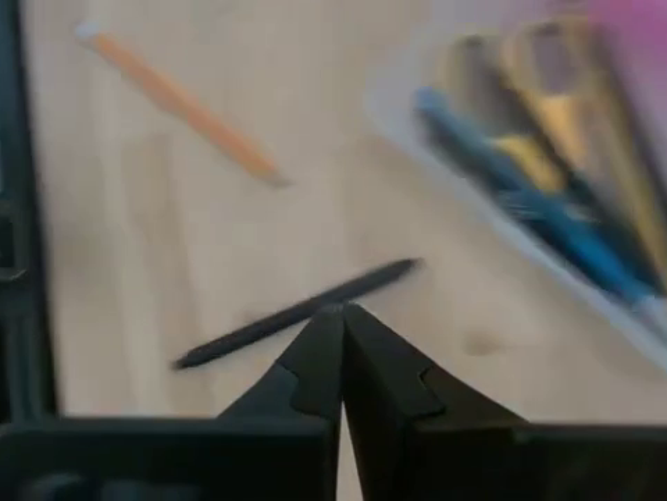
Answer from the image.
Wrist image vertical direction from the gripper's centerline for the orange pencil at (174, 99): up
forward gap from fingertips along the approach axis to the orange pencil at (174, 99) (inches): 8
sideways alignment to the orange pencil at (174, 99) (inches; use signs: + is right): -4
